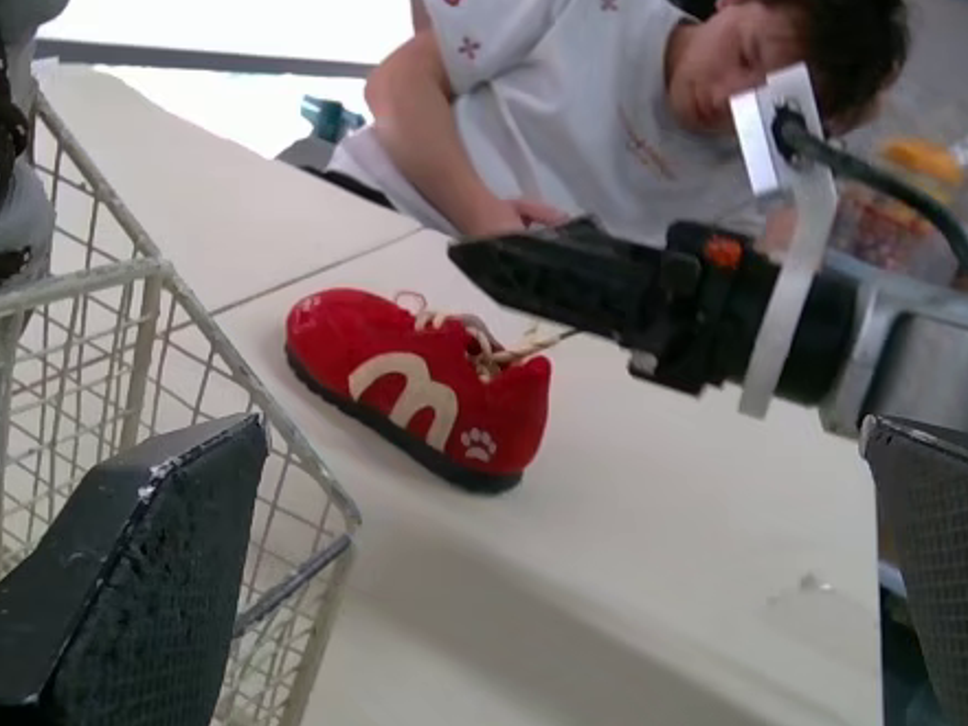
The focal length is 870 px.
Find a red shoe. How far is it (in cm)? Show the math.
Location: (429, 380)
Endpoints: (384, 435), (450, 316)
Span in pixels = sqrt((450 - 384)^2 + (435 - 316)^2) = 136 px
True span ≈ 6.6 cm
Distance = focal length * true span / span in pixels = 870 * 6.6 / 136 = 42.2 cm
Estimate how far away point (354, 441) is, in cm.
42.0
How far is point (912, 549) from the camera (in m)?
0.09
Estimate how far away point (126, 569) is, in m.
0.07
